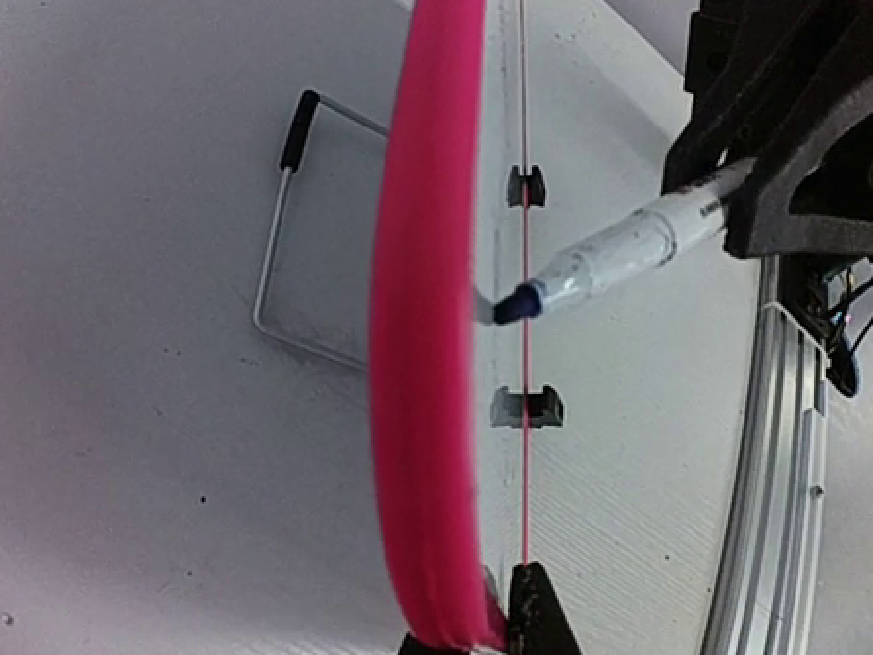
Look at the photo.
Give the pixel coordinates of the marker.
620,250
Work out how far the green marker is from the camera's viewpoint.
I don't see any green marker in this image.
